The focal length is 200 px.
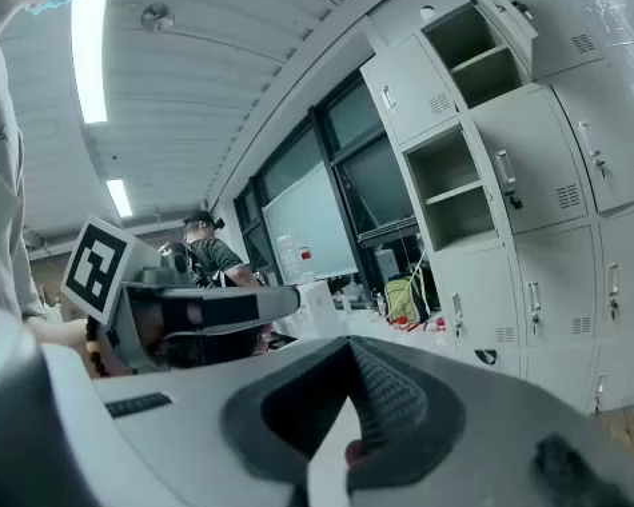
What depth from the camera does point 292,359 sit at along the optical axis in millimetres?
86

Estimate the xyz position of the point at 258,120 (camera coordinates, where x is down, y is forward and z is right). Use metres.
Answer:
(-1.591, 2.154, -0.760)

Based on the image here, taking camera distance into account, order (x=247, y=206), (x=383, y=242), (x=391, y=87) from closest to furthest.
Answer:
(x=391, y=87)
(x=383, y=242)
(x=247, y=206)

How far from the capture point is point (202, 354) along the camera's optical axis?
162 millimetres

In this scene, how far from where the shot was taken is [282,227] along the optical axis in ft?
9.718

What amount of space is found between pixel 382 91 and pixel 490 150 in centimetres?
51.5

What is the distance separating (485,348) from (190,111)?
10.098ft

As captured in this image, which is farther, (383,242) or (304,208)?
(304,208)

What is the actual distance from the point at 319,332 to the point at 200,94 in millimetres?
2545

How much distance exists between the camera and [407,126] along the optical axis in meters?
0.644

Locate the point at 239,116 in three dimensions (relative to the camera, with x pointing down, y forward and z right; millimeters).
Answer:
(-1653, 2139, -1005)

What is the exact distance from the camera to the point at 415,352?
0.081 meters

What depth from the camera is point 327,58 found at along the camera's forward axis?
1301mm

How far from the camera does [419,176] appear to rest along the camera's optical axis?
755 millimetres

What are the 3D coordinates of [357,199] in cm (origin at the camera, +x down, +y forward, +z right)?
(-53.4, 190.4, 38.9)

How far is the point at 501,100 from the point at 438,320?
1.115 metres

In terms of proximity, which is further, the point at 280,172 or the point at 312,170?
the point at 280,172

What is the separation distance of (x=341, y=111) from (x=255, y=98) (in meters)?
1.000

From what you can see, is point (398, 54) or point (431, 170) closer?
point (398, 54)

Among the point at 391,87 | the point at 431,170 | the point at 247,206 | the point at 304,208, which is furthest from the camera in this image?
the point at 247,206

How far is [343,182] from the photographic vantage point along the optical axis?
6.198 feet

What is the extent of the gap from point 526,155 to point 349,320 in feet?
6.146

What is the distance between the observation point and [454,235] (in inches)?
37.17
